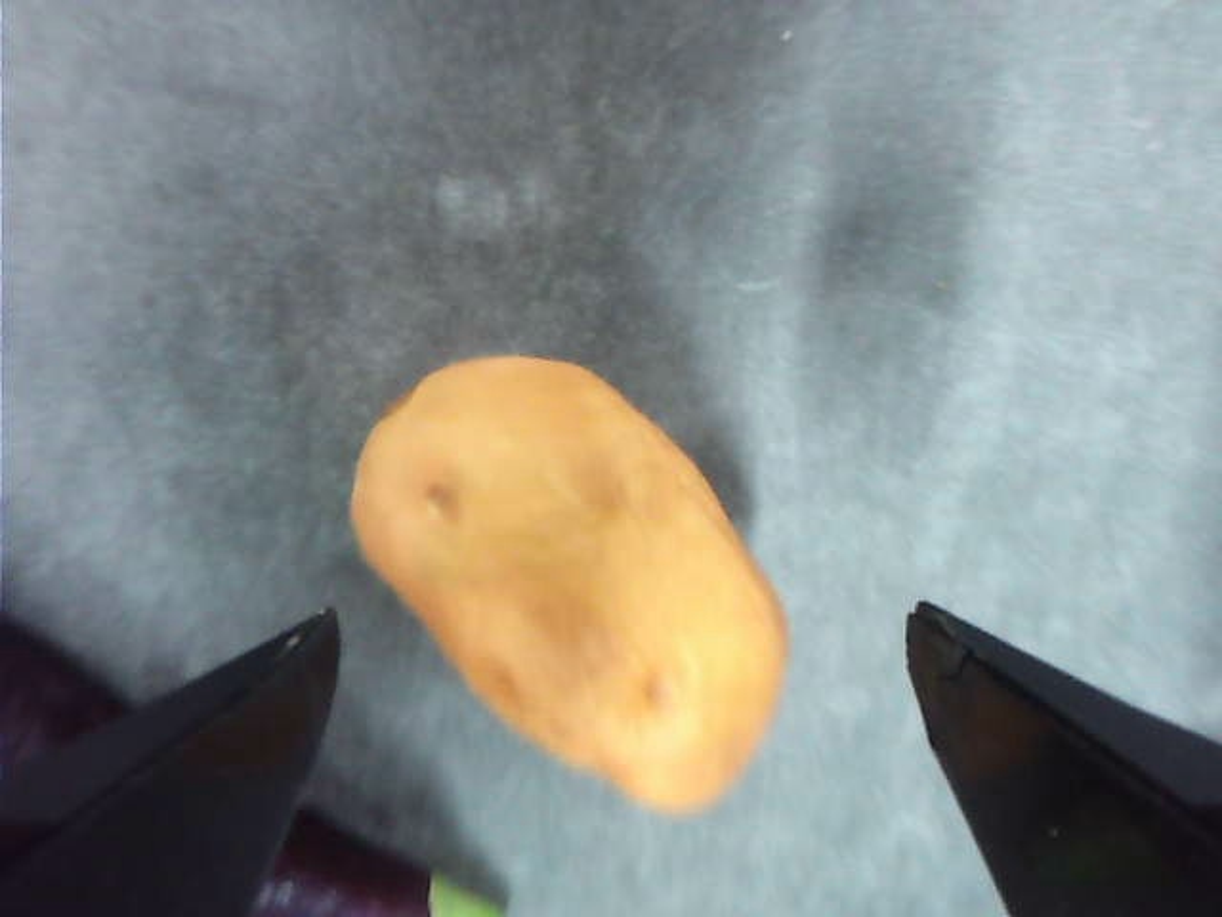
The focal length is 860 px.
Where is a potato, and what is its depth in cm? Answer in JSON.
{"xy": [569, 558], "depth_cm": 14.7}
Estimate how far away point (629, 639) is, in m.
0.149
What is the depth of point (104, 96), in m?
0.172
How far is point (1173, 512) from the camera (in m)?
0.239
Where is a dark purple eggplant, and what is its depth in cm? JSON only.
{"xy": [329, 874], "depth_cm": 17.2}
